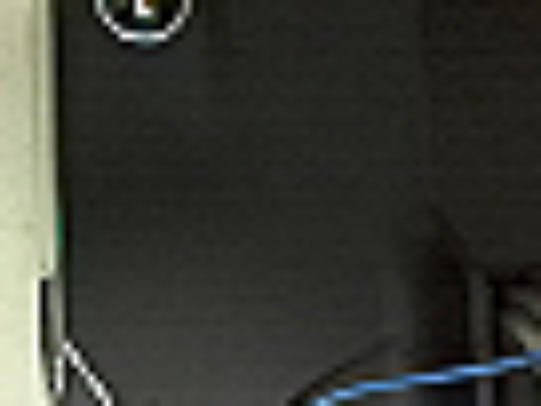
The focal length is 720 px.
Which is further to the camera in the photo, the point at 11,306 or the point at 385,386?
the point at 11,306

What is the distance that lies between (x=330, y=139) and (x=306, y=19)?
76 millimetres

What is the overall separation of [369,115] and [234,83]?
83mm

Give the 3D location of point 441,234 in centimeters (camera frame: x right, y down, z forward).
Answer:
(10.1, 1.9, 42.0)

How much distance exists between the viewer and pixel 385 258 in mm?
417

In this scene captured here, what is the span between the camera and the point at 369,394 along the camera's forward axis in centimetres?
40.0

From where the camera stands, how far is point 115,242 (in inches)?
16.00

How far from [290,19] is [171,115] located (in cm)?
9.4

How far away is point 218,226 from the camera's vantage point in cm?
41.4

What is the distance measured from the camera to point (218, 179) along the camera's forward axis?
41.9 centimetres

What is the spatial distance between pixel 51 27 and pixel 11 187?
0.312 m

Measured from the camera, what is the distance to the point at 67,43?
415mm

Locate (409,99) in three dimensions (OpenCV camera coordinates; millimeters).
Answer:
(86, -63, 439)

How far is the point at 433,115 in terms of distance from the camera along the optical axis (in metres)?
0.477

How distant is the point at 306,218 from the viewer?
419 mm

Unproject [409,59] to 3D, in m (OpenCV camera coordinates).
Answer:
(0.087, -0.089, 0.444)

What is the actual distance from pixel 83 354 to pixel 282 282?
0.373 feet

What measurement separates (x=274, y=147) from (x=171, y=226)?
0.248 ft

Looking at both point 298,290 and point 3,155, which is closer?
point 298,290

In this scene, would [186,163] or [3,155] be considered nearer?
[186,163]

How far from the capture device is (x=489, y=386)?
374mm
